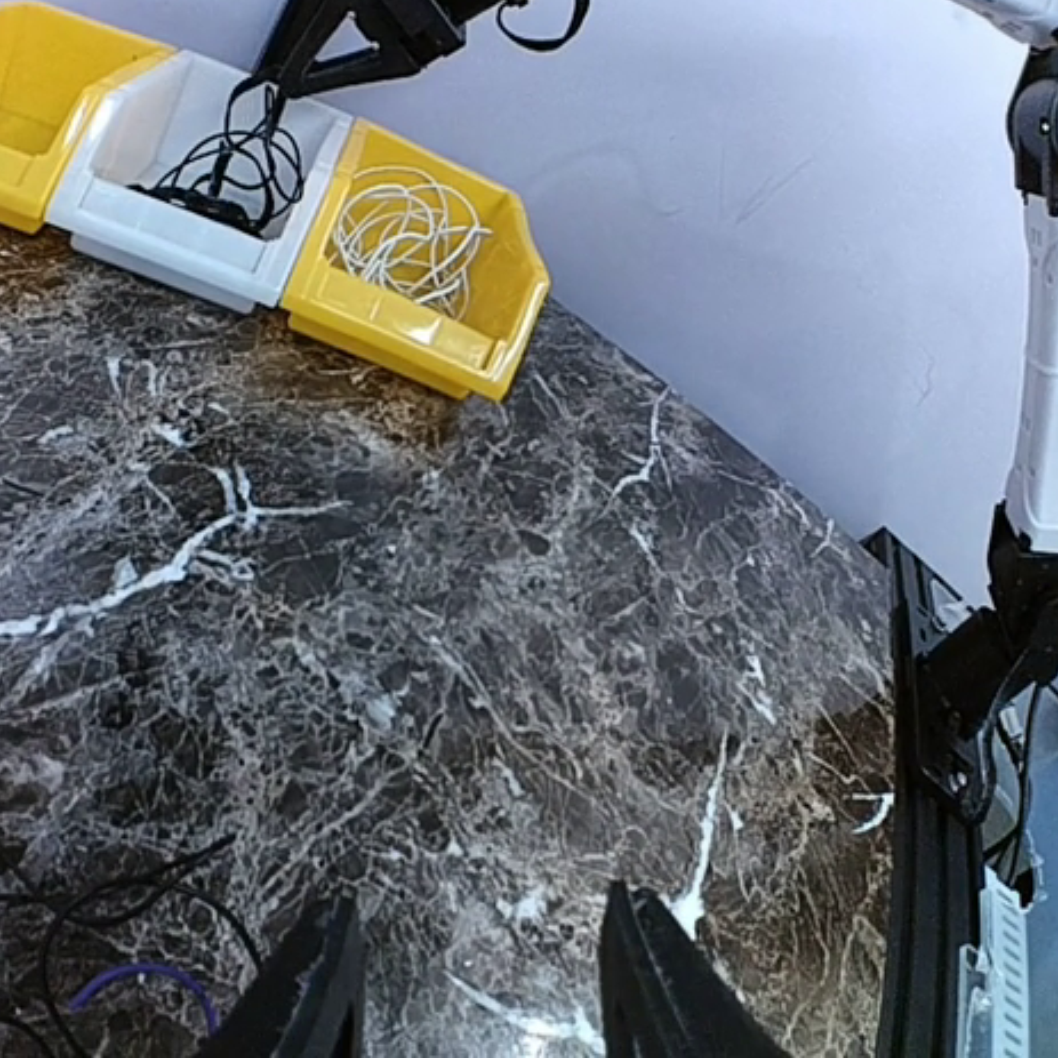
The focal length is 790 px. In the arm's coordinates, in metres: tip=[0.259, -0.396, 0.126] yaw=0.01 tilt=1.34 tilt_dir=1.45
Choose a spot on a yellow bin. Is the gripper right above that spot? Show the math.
Yellow bin: at (451, 355)
Where the gripper would land: (262, 1056)
Error right in the image ≈ 0.026 m
Error up in the image ≈ 0.302 m
Image right, in the arm's axes = (cos(yaw), sin(yaw)) = (cos(0.01), sin(0.01)) = (1.000, 0.010)
Image up, in the arm's axes = (-sin(yaw), cos(yaw)) = (-0.010, 1.000)
Move = error right · image right + error up · image up = 0.026 · (1.000, 0.010) + 0.302 · (-0.010, 1.000) = (0.023, 0.302) m
Target = tip + move = (0.259, -0.396) + (0.023, 0.302) = (0.282, -0.094) m
Length of the move = √(0.023² + 0.302²) = 0.303 m
Lined up (within 0.02 m)? 0.303 ≥ 0.02, so no
